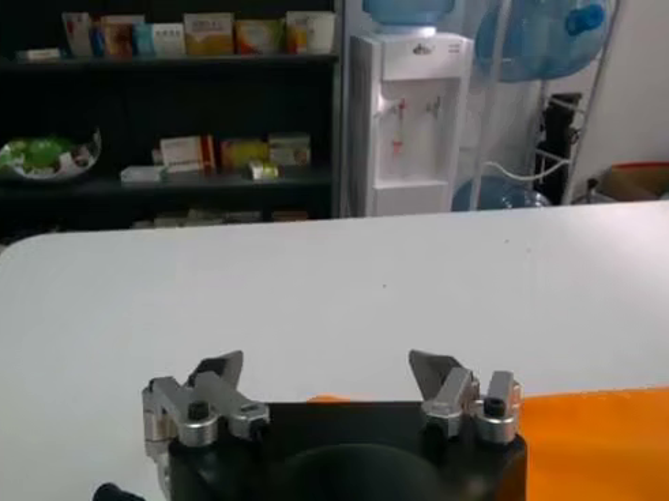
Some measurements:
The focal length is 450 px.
Query: Between the surface at (444, 37) and the surface at (53, 144), what's the distance? (in m) Leave out the unit.
Result: 1.24
Query: how about the surface at (444, 37), is it farther than 0.7 m from the camera
Result: Yes.
Query: Now find how far the surface at (416, 244) is from the surface at (337, 23). (in m) Leave out the unit.
Result: 1.13
Query: Tell me how far into the scene the surface at (53, 144) sits, measured from the camera. (in m) Leave out the unit.
Result: 1.38
